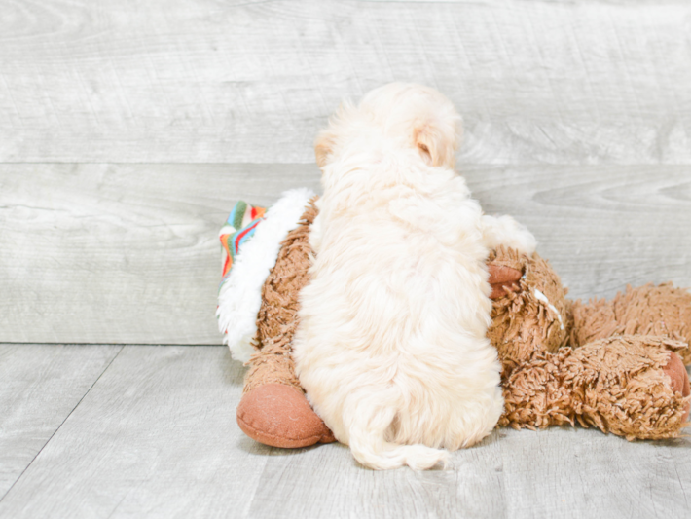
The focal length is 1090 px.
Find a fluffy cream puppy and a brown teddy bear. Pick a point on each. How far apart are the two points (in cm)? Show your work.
Fluffy cream puppy: pixel (399, 285), depth ≈ 67.2 cm
Brown teddy bear: pixel (525, 334), depth ≈ 73.3 cm
Gap across the image ≈ 9.2 cm
Depth gap = 73.3 - 67.2 = 6.1 cm
Straight-line distance = √(gap across the image² + depth gap²) = √(9.2² + 6.1²) = 11.0 cm
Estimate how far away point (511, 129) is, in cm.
83.5
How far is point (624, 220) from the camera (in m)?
0.848
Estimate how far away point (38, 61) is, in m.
0.834
